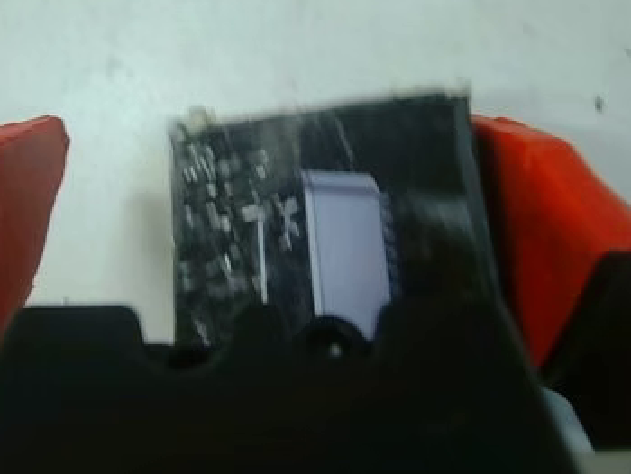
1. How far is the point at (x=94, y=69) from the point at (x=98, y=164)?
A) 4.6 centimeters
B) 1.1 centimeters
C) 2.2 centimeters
C
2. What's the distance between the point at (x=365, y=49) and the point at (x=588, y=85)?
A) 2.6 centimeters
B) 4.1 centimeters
B
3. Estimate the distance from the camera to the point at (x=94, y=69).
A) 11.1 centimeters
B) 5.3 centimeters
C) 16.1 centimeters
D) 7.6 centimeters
A
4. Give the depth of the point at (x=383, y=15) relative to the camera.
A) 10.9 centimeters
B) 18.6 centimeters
A
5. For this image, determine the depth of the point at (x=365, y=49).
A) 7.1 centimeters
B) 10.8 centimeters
B
